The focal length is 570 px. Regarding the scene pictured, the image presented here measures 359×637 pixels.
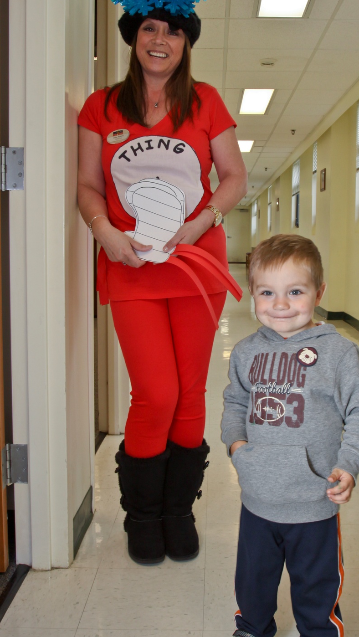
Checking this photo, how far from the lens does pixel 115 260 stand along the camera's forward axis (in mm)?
1384

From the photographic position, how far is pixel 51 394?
1.47 meters

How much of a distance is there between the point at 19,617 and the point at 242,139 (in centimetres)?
838

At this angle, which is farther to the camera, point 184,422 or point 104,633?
point 184,422

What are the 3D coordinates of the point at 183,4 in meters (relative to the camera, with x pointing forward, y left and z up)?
(1.37, -0.01, 0.77)

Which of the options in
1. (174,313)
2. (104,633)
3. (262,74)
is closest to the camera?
(104,633)

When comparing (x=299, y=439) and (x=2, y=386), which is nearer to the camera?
(x=299, y=439)

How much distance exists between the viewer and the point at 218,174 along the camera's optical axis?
1.54 m

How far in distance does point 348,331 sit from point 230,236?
19029mm

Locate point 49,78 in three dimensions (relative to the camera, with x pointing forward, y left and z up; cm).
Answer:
(139, 32, 59)

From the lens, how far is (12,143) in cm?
140

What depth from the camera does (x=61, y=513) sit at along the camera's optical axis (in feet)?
4.96

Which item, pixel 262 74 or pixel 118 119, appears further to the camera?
pixel 262 74

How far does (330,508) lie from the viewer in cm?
109

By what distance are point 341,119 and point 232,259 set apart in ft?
60.4

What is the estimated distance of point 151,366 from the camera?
1475 mm

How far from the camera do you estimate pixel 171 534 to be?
1.60 metres

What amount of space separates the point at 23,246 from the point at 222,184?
55 centimetres

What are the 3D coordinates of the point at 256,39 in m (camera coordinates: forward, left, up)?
(4.60, -0.63, 2.28)

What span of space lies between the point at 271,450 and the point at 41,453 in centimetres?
69

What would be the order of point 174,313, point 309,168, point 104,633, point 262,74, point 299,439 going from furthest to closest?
point 309,168, point 262,74, point 174,313, point 104,633, point 299,439

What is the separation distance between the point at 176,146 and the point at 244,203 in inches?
866

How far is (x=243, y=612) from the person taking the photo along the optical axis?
1.17m
